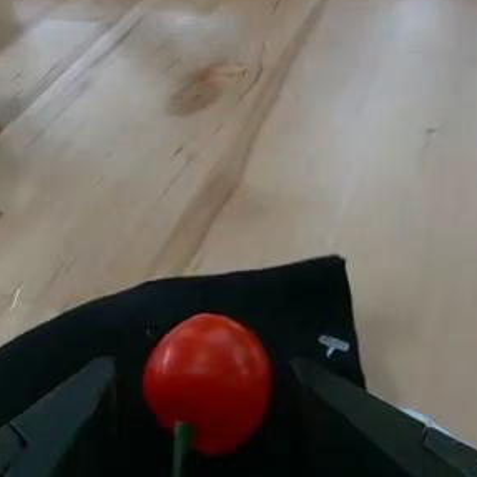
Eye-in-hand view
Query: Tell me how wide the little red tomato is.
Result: About 2 cm.
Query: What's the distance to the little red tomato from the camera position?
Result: About 9 cm.
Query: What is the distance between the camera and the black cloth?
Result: About 12 cm.
